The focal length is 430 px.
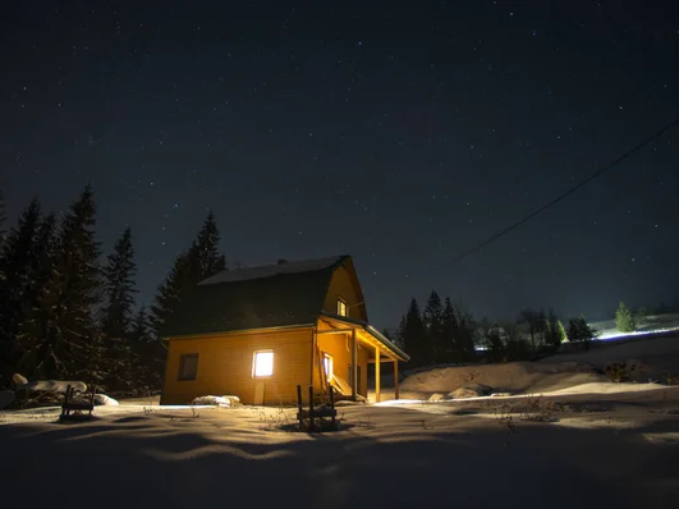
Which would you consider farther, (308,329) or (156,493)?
(308,329)

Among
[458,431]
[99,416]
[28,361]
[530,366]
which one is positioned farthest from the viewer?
[530,366]

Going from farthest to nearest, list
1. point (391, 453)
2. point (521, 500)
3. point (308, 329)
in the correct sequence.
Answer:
point (308, 329) → point (391, 453) → point (521, 500)

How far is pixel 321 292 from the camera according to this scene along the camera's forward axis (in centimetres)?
1841

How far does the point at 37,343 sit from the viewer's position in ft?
81.4

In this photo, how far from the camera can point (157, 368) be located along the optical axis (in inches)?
1477

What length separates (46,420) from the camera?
9741 millimetres

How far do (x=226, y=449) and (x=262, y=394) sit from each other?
40.7 ft

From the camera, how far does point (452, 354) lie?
57279 mm

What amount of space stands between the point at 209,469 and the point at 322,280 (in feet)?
47.7

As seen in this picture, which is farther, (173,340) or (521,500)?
(173,340)

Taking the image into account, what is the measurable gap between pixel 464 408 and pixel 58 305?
25.4 m

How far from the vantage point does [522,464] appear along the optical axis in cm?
453

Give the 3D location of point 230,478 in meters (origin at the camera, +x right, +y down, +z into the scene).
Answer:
(-1.12, 2.33, 4.43)

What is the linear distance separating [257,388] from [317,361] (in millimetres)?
2611

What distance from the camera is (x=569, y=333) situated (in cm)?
6662

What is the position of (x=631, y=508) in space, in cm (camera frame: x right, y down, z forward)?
(243, 212, 356)

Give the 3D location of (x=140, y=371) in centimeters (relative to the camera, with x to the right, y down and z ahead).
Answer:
(-1766, 1039, 3795)

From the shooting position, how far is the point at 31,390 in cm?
1654

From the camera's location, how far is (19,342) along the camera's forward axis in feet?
80.8

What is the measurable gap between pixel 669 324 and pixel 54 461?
93106 millimetres

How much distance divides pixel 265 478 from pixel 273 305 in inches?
572

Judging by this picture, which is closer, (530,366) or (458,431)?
(458,431)
